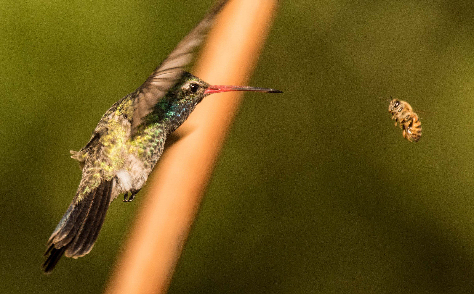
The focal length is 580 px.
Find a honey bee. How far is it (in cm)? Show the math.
Location: (406, 119)
Endpoints: (391, 96), (418, 139)
Span in pixels = √((418 − 391)² + (139 − 96)²) = 51 px
Physical span ≈ 1.3 cm
Distance = focal length × physical span ÷ span in pixels = 580 × 1.3 ÷ 51 = 14.8 cm
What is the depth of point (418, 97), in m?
0.20
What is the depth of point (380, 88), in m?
0.20
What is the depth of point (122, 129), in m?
0.10
